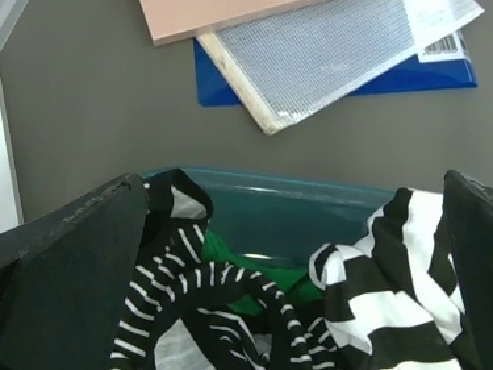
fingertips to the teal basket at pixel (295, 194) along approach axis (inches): 3.4
